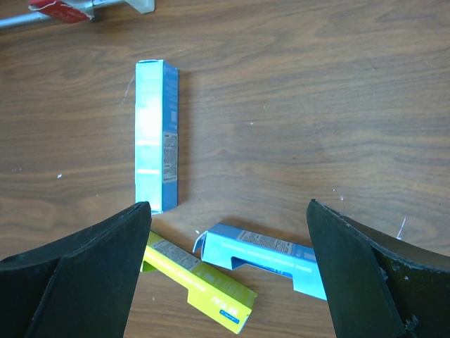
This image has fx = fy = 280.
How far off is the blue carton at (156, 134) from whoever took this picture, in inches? 11.3 inches
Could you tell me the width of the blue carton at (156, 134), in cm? 4.8 centimetres
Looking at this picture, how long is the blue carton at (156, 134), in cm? 16.0 centimetres
